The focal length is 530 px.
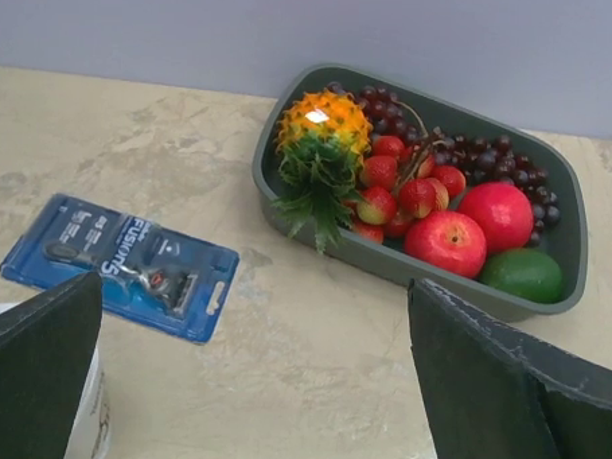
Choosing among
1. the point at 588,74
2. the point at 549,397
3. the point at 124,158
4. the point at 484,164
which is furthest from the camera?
the point at 588,74

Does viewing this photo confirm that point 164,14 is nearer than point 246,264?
No

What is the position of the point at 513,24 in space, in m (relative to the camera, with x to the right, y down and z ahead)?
(0.246, -0.243, 0.619)

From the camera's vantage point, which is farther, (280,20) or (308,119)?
(280,20)

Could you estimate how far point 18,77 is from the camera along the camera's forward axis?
1.952 feet

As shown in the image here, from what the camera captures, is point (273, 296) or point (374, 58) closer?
point (273, 296)

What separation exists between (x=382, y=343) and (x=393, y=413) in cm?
6.5

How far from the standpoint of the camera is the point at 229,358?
46.2 centimetres

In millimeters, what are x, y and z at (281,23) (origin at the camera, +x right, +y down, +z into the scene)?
(-28, -238, 593)

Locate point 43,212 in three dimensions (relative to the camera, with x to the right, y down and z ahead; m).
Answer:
(-0.256, -0.017, 0.498)

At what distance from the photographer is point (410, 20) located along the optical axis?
60.4cm

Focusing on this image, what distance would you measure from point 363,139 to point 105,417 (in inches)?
13.63

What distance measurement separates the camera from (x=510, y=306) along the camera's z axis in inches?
19.59

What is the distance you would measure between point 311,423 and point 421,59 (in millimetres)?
448

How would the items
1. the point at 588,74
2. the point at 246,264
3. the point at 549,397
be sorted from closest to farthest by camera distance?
1. the point at 549,397
2. the point at 246,264
3. the point at 588,74

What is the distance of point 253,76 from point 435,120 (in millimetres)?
234

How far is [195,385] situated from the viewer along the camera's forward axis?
442 mm

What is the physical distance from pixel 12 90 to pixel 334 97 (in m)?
0.371

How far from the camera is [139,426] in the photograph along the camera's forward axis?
1.355 feet

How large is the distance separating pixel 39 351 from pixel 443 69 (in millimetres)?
645

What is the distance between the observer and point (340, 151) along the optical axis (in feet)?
1.669

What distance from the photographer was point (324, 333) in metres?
0.498

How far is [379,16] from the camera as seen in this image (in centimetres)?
59.5
